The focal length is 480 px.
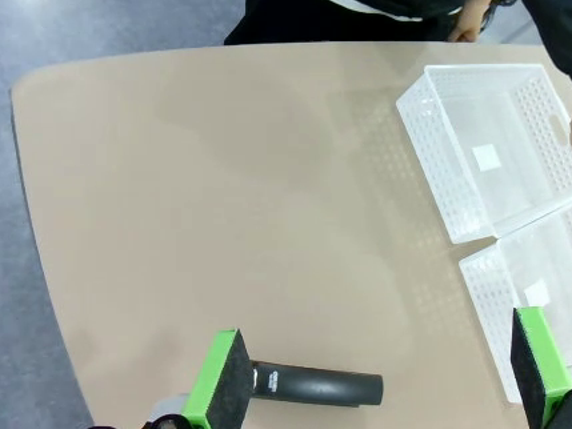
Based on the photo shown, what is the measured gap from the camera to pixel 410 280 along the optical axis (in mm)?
516

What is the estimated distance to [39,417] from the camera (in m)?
1.018

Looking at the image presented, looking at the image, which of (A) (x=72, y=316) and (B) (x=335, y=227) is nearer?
(A) (x=72, y=316)

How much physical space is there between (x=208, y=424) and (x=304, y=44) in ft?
1.670

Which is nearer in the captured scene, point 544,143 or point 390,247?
point 390,247

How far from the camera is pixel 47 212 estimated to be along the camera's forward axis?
375mm

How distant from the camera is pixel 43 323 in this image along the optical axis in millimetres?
1094

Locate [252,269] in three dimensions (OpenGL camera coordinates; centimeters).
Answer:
(-3.1, -5.1, -44.2)

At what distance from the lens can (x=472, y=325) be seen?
53.7 cm

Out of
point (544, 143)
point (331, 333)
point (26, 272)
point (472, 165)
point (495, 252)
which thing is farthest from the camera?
point (26, 272)

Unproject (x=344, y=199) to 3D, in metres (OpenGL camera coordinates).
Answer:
(0.062, 0.016, -0.509)

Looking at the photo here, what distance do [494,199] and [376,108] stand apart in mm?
212

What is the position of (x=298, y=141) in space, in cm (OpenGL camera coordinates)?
(1.2, 7.6, -50.5)

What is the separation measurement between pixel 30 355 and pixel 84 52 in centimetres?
88.6

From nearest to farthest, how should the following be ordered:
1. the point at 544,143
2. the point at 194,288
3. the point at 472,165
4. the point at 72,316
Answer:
the point at 72,316, the point at 194,288, the point at 472,165, the point at 544,143

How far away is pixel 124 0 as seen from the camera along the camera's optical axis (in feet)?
4.777

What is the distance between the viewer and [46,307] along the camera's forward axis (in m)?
1.109

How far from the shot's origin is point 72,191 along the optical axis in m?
0.389

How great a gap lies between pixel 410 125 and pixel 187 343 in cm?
36.5

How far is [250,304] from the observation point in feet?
1.414

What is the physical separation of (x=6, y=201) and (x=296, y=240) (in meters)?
1.003

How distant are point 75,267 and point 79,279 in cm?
1.0

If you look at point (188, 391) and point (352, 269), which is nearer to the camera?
point (188, 391)
